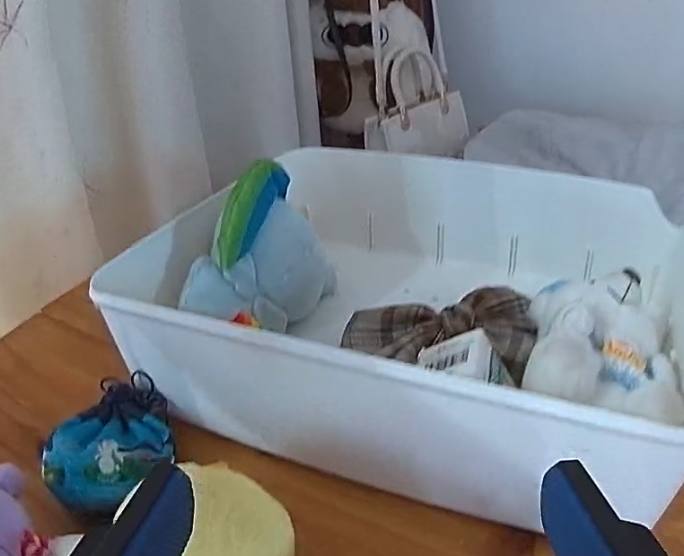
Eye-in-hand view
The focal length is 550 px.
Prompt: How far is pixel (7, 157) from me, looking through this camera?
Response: around 0.435 m

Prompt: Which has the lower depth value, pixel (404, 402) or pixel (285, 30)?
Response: pixel (404, 402)

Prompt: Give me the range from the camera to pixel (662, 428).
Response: around 0.159 m

